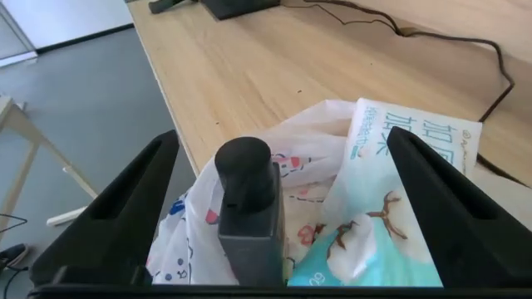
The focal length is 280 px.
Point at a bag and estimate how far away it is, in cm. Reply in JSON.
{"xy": [187, 241], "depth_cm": 19.4}
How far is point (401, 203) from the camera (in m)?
0.169
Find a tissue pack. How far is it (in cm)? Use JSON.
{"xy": [362, 199], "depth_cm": 17.9}
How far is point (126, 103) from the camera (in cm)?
207.6
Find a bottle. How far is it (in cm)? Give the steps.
Location: (247, 208)
Edges: (220, 213), (282, 210)
Apparent span = √((282 − 220)² + (213 − 210)²) = 62 px
Actual span ≈ 3.2 cm
Distance = focal length × actual span / apparent span = 280 × 3.2 / 62 = 14.5 cm
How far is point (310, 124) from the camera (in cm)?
31.2
